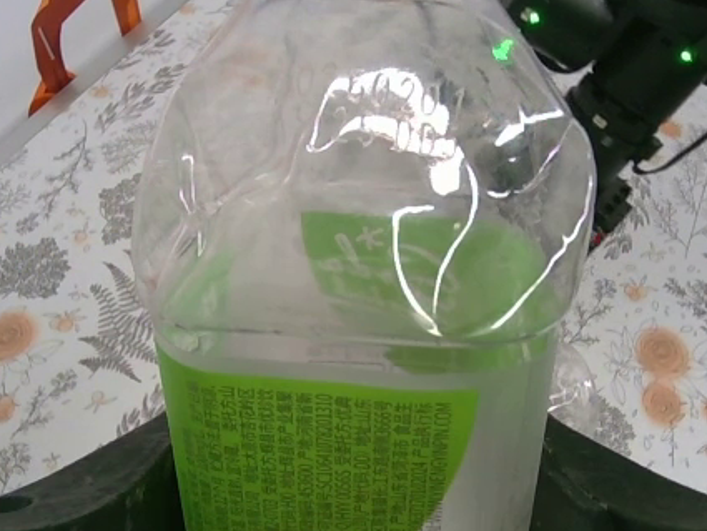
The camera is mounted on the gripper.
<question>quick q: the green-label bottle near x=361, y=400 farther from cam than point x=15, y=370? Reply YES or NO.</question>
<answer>NO</answer>
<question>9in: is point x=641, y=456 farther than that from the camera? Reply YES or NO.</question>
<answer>YES</answer>
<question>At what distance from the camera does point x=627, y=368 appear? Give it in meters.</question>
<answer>0.470m</answer>
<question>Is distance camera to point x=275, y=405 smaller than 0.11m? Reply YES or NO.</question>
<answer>YES</answer>
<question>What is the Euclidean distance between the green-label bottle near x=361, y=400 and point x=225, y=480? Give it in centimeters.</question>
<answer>2.1cm</answer>
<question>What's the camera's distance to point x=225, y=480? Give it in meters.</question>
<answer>0.077m</answer>
